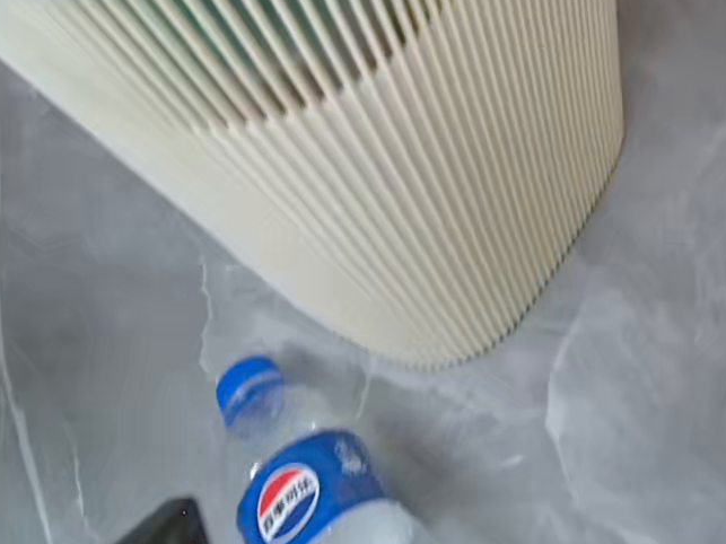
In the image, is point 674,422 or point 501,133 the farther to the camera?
point 674,422

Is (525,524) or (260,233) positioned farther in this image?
(525,524)

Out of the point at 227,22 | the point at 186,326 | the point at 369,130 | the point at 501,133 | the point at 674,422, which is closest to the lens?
the point at 227,22

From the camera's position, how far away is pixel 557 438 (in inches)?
14.26

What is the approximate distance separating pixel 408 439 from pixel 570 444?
7.8 cm

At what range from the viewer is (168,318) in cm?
48.3

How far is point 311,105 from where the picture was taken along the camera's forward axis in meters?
0.233

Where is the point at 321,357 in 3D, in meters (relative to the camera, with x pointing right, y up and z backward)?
(-0.016, -0.038, -0.433)

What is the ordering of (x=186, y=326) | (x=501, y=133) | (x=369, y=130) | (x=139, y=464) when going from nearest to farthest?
(x=369, y=130) < (x=501, y=133) < (x=139, y=464) < (x=186, y=326)

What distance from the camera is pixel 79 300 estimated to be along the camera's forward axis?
1.686 feet

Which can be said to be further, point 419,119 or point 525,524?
point 525,524

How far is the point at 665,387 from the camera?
350mm

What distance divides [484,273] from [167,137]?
5.85 inches

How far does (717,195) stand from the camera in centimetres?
38.1

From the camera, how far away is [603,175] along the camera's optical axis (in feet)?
1.327

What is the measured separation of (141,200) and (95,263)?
4.3 cm

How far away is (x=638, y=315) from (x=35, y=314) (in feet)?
1.140

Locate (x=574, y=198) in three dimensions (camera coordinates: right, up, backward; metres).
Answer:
(0.108, 0.034, -0.383)

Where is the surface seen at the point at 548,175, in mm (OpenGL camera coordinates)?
(85, 41, -347)

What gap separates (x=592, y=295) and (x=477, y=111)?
5.88 inches

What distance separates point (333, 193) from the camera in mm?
270

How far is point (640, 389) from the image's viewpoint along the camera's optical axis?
0.355m

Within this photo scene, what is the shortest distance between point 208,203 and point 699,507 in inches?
9.09
